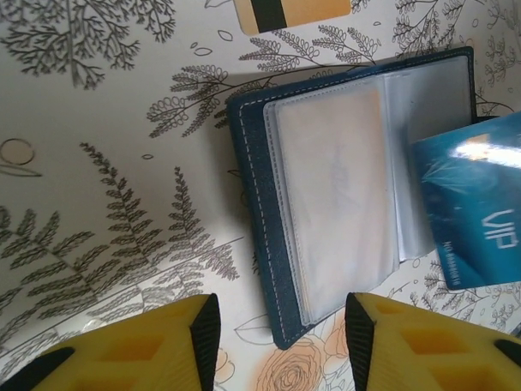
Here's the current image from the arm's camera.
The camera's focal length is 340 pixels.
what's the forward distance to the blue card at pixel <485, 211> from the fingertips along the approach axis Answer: 63 mm
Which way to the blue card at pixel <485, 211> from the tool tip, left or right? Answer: right
